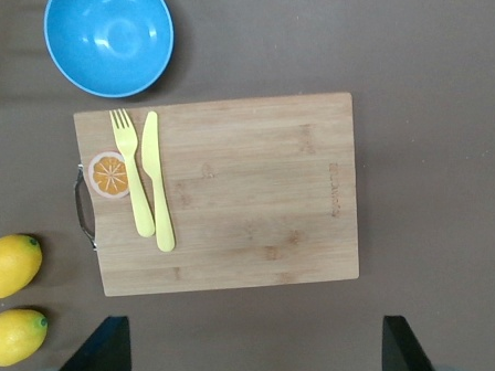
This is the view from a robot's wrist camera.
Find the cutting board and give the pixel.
(248, 192)

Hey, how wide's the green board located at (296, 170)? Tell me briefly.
I don't see any green board in this image.

